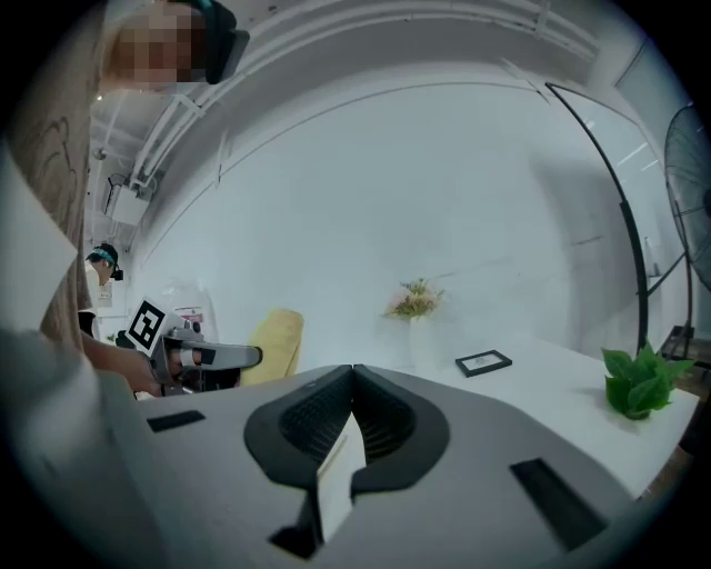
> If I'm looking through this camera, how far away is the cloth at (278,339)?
21.6cm.
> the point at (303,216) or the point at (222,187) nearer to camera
The point at (303,216).
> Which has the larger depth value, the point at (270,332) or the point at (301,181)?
The point at (301,181).
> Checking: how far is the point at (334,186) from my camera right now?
72.4cm.
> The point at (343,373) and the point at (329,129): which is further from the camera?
The point at (329,129).
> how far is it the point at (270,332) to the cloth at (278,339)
1.5cm.
